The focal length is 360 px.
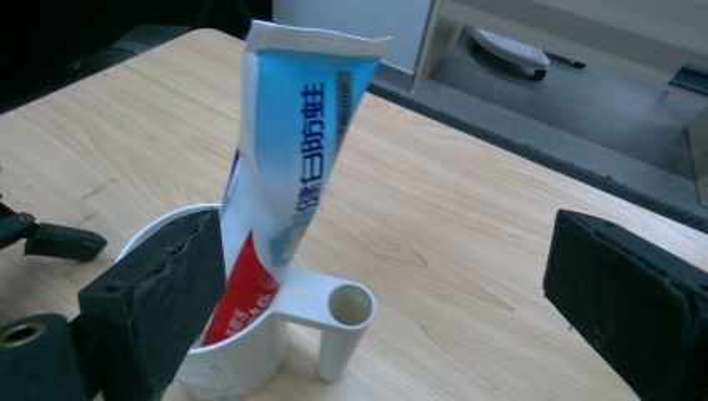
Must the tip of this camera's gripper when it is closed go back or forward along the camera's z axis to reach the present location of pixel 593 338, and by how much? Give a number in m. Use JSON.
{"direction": "back", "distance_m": 0.035}

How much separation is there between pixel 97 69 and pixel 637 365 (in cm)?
178.6

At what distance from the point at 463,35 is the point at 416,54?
0.654m

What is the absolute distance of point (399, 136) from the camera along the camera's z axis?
1.293ft

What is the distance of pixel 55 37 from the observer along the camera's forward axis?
125.1 cm

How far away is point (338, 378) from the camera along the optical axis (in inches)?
8.82

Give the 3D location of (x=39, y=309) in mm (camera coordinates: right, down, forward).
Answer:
(-207, 72, 237)

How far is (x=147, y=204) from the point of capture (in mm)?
298

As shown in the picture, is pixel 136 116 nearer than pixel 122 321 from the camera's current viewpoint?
No

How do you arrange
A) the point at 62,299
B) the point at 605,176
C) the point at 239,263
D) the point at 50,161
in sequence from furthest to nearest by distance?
1. the point at 605,176
2. the point at 50,161
3. the point at 62,299
4. the point at 239,263

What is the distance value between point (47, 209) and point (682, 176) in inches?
73.59

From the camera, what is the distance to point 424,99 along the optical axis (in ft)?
5.003

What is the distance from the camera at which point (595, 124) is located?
154.3cm

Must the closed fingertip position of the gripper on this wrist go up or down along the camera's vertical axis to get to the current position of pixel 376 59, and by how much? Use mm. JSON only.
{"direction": "up", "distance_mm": 56}

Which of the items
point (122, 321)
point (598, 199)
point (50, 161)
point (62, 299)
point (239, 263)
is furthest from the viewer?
point (598, 199)

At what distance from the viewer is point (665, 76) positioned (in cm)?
111.7

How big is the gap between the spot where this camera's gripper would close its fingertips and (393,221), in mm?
206

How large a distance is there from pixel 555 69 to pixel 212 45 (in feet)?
6.146

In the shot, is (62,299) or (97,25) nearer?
(62,299)

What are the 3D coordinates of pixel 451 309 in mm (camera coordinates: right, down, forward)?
(73, 81, 268)

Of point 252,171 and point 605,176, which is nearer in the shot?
point 252,171

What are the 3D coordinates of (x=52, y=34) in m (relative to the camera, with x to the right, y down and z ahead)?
(-1.029, -0.568, 1.234)

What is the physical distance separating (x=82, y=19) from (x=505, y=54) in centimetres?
173.3

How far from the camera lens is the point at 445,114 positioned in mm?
1468

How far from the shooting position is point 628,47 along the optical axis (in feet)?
3.663

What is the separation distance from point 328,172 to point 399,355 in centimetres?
16.4

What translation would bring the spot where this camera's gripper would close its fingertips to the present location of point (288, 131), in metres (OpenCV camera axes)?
(-0.029, -0.027, -0.002)
